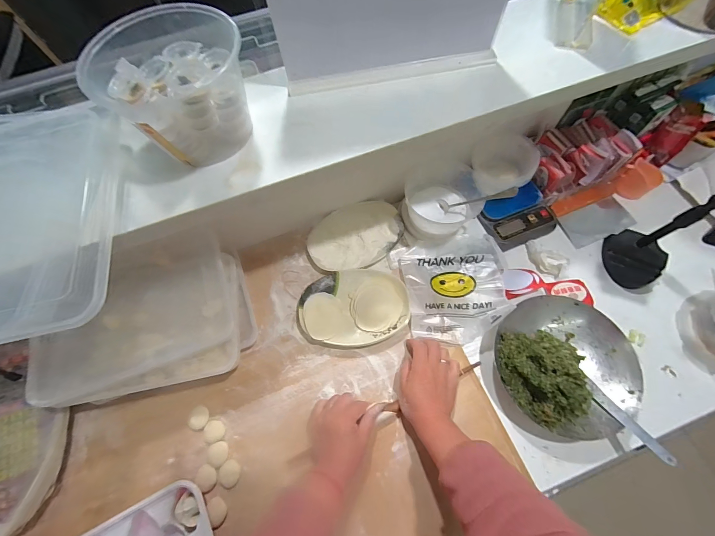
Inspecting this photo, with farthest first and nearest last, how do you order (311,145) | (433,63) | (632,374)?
(632,374) → (433,63) → (311,145)

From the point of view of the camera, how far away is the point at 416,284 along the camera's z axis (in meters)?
0.573

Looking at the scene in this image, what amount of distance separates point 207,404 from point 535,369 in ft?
1.789

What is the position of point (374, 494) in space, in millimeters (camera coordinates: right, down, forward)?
(26, 339, 454)

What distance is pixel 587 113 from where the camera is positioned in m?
0.653

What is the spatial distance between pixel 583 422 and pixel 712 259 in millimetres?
434

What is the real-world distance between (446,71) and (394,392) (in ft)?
1.643

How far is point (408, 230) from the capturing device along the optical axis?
0.631m

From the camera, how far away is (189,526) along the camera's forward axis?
1.423 feet

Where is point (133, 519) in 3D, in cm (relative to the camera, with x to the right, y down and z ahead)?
(-32.7, 36.7, 44.3)

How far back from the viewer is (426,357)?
485 mm

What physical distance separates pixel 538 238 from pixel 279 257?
54.0 cm

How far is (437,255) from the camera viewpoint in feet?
1.980

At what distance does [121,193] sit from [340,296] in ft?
1.172

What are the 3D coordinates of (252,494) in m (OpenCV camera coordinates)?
(-0.160, 0.346, 0.464)

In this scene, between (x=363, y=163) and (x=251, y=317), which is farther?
(x=363, y=163)

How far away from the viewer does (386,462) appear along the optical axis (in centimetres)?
47.3

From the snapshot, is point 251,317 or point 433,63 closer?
point 433,63

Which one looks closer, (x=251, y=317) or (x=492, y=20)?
(x=492, y=20)

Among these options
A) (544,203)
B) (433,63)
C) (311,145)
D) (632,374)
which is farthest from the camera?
(544,203)

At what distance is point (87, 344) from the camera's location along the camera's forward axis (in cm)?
47.7

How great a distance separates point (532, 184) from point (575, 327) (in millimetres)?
303

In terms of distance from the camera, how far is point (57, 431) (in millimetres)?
469
